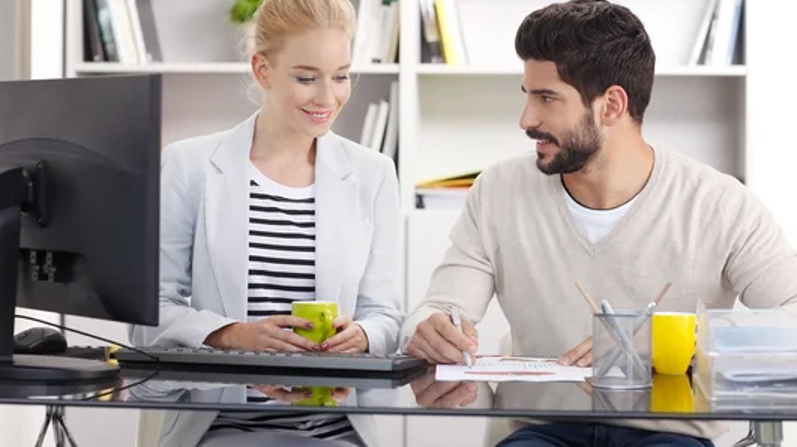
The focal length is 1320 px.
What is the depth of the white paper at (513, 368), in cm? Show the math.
Edges: (435, 368), (592, 368)
Real size: about 22.5 cm
Size in the image = 592 - 435 = 157 px
Distance from the camera = focal length * real size / size in the image = 1320 * 22.5 / 157 = 189.2 cm
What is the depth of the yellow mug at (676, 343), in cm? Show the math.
Edges: (673, 312), (673, 375)
Real size: about 9.1 cm
Size in the image = 375 - 312 = 63 px
Distance from the camera = focal length * real size / size in the image = 1320 * 9.1 / 63 = 190.7 cm
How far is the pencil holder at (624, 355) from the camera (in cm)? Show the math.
Edges: (621, 310), (621, 390)
Real size: about 10.6 cm
Size in the image = 390 - 310 = 80 px
Distance from the camera = focal length * real size / size in the image = 1320 * 10.6 / 80 = 174.9 cm
